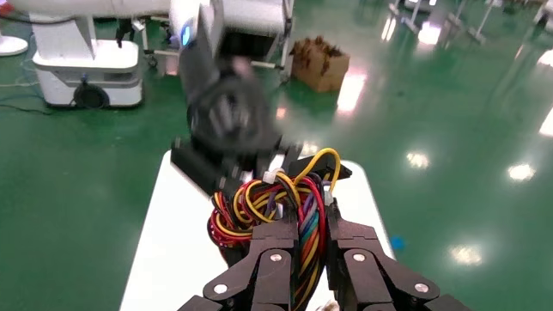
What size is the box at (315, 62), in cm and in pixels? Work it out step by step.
Actual size ≈ 48.7 cm
Endpoints: (294, 48), (342, 80)
Apparent size = √((342 − 294)² + (80 − 48)²) = 58 px
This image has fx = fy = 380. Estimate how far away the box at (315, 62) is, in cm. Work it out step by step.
Depth = focal length × actual size / apparent size = 380 × 48.7 / 58 = 319.1 cm
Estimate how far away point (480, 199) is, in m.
2.400
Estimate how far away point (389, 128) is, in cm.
287.5
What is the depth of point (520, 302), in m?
1.844
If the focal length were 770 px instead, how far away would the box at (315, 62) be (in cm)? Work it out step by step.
Depth = focal length × actual size / apparent size = 770 × 48.7 / 58 = 646.5 cm
